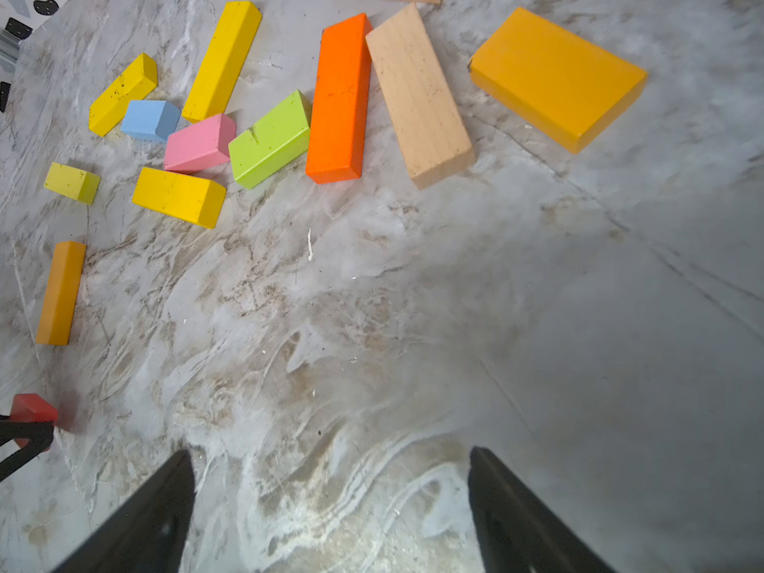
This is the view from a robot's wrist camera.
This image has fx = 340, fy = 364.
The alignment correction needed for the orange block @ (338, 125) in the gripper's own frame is 0.1 centimetres right and 7.4 centimetres up.
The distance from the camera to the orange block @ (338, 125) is 18.5 centimetres.
